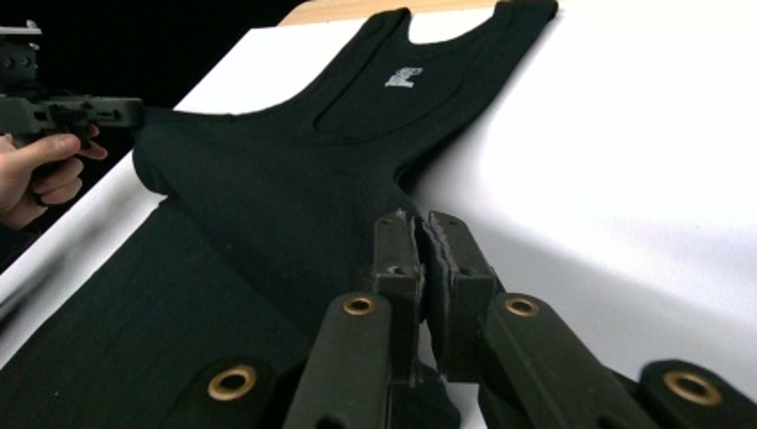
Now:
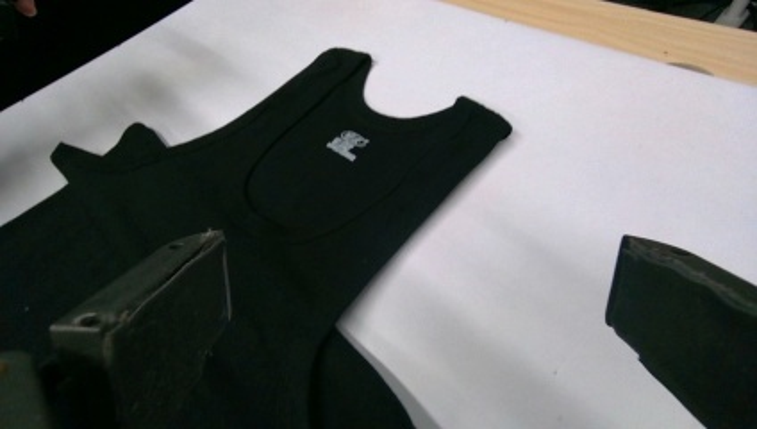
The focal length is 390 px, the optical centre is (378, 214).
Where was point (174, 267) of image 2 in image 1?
on the gripper
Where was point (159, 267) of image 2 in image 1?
on the gripper
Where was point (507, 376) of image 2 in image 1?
hidden
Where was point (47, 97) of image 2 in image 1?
[88, 200]
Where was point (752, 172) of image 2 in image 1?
out of view
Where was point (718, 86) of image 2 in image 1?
out of view
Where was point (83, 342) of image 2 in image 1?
on the gripper
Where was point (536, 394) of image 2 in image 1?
hidden
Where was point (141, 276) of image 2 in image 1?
on the gripper
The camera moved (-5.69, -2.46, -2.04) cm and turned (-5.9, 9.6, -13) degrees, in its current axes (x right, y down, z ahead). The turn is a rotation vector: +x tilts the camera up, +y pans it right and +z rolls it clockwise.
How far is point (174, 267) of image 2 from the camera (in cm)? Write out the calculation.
Same point in image 1: it moves with the camera, so can't triangulate
Depth ≈ 7.0 cm
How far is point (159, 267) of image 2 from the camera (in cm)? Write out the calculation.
Same point in image 1: it moves with the camera, so can't triangulate
Depth ≈ 7.0 cm
